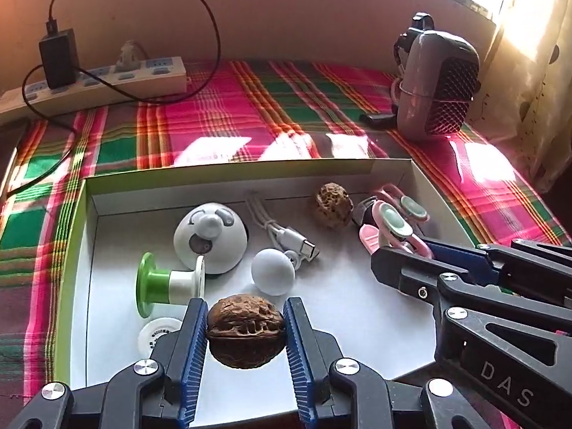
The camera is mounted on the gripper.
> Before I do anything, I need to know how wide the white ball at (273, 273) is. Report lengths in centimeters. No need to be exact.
2 cm.
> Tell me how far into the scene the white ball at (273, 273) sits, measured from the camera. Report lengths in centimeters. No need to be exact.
16 cm.
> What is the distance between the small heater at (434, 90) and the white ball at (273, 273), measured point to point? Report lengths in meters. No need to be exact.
0.26 m.
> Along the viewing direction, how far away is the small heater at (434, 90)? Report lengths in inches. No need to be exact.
10 in.
